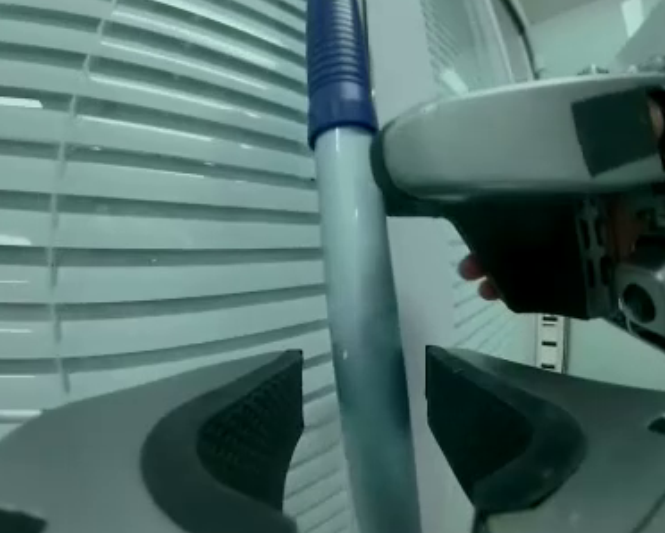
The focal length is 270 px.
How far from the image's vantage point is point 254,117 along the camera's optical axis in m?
0.15

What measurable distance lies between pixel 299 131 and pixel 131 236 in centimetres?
12.3

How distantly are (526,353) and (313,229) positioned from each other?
59.7 cm

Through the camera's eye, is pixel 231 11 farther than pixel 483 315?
No

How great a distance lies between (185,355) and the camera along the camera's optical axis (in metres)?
0.14

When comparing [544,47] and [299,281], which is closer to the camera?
[299,281]

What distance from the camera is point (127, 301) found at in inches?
4.68

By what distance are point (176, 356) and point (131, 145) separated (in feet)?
0.36

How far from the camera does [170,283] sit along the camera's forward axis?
13.0cm

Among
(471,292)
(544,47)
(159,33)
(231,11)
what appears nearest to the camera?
(159,33)

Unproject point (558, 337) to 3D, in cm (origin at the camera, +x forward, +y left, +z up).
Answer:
(122.7, -124.4, -44.8)

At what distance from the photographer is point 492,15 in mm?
480

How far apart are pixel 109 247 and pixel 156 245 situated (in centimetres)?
2.2

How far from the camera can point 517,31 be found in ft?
3.46

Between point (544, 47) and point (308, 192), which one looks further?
point (544, 47)

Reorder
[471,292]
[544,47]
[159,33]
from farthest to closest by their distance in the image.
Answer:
[544,47] → [471,292] → [159,33]

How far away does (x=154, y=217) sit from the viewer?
0.12 m

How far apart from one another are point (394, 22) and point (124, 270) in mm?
331

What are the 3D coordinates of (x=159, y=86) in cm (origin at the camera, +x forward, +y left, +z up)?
(11.5, 9.7, 9.3)

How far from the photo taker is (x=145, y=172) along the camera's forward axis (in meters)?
0.12

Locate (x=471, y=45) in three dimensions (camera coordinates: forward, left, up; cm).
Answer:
(40.2, -28.4, 45.5)

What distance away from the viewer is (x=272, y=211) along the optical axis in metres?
0.16

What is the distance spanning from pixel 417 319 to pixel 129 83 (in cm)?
26.5
